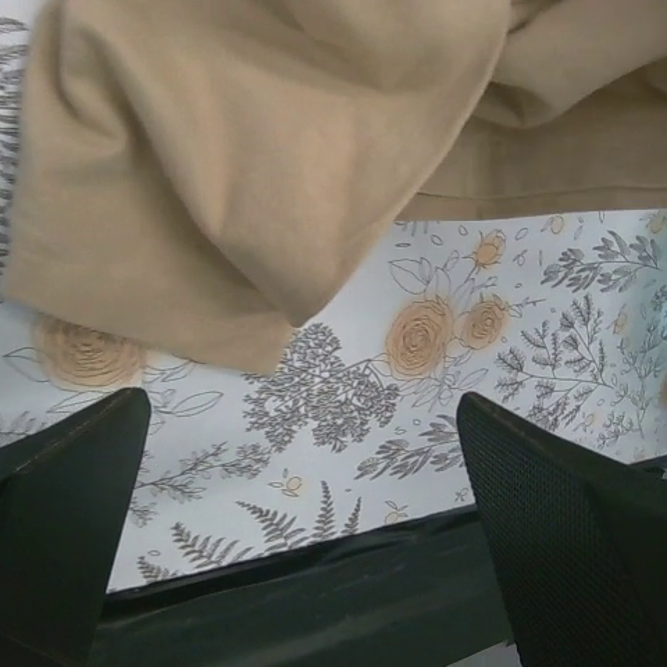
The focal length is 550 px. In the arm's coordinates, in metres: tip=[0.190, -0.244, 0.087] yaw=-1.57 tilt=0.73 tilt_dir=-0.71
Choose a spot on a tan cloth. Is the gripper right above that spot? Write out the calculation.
Tan cloth: at (223, 152)
Where the gripper would land: (205, 330)
Offset right in the image ≈ -0.001 m
Offset up in the image ≈ 0.065 m
Image right, in the arm's axes = (cos(yaw), sin(yaw)) = (cos(-1.57), sin(-1.57)) = (0.001, -1.000)
Image up, in the arm's axes = (-sin(yaw), cos(yaw)) = (1.000, 0.001)
Move = offset right * image right + offset up * image up = -0.001 * (0.001, -1.000) + 0.065 * (1.000, 0.001) = (0.065, 0.001) m
Goal = tip + move = (0.190, -0.244) + (0.065, 0.001) = (0.255, -0.243) m
Length of the move = sqrt(0.065^2 + 0.001^2) = 0.065 m
Lined up (within 0.02 m)? 0.065 >= 0.02, so no
